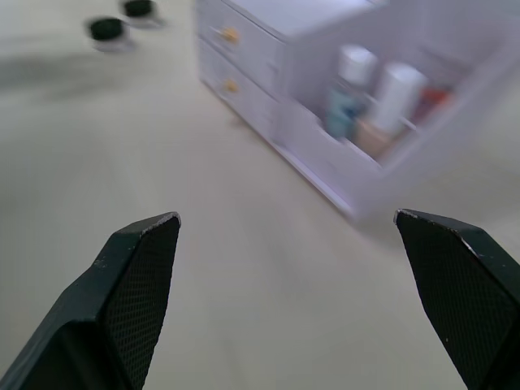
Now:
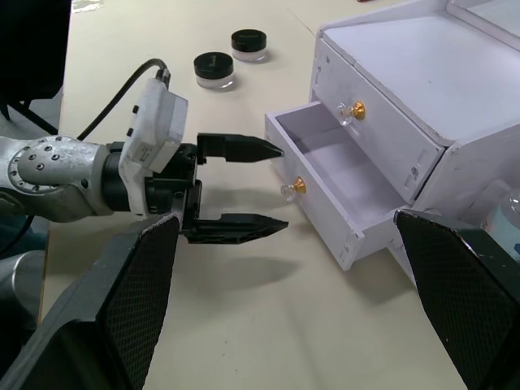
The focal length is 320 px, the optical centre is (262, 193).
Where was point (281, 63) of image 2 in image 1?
[173, 28]
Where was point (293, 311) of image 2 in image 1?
[202, 201]
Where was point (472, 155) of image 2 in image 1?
[306, 47]
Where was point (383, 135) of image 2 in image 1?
[249, 49]
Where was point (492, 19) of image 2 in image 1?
out of view
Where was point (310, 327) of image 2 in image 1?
[216, 209]
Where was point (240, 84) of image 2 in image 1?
[136, 45]
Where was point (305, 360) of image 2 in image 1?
[214, 230]
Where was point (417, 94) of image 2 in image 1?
[267, 13]
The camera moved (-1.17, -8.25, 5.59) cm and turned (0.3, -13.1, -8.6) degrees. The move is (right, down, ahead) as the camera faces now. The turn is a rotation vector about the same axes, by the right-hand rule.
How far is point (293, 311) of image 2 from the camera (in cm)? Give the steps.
Match in image 1: (202, 201)
Lens distortion: small
Without the rotation = (202, 201) rotated by (-0.3, 13.1, 8.6) degrees = (275, 199)
Parallax in y = 199 − 311 = -112 px
Pixels from centre = 199 − 193 = 6 px
Depth = (focal length × move down − pixels from centre × move ahead) / parallax = (320 × (-8.25) − 6 × 5.59) / (-112) = (-2640 − 33.54) / (-112) = -2673.54 / (-112) = 23.9 cm
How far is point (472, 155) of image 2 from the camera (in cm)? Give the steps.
Match in image 1: (306, 47)
Lens distortion: small
Without the rotation = (306, 47) rotated by (-0.3, 13.1, 8.6) degrees = (407, 54)
Parallax in y = 54 − 155 = -101 px
Pixels from centre = 54 − 193 = -139 px
Depth = (focal length × move down − pixels from centre × move ahead) / parallax = (320 × (-8.25) − (-139) × 5.59) / (-101) = (-2640 − (-777.01)) / (-101) = -1862.99 / (-101) = 18.4 cm
